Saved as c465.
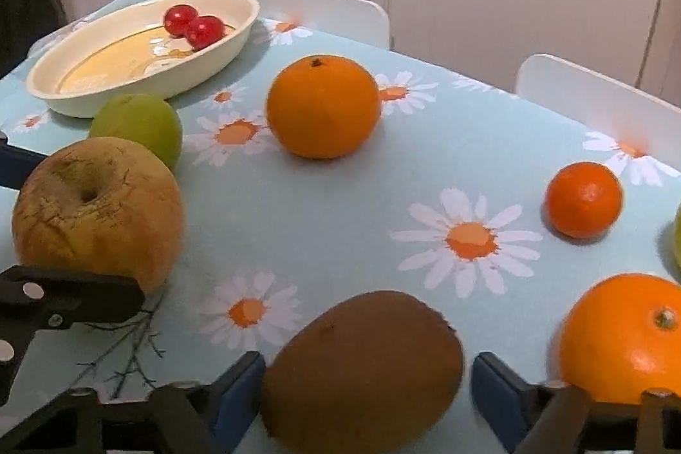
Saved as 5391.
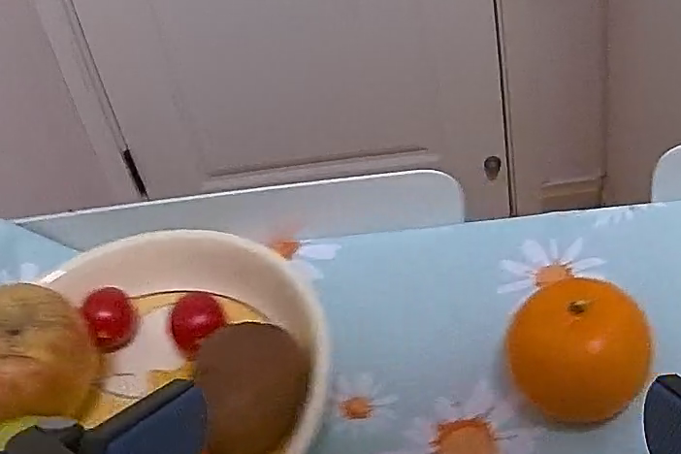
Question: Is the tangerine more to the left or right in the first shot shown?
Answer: right

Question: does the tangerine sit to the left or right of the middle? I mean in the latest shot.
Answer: right

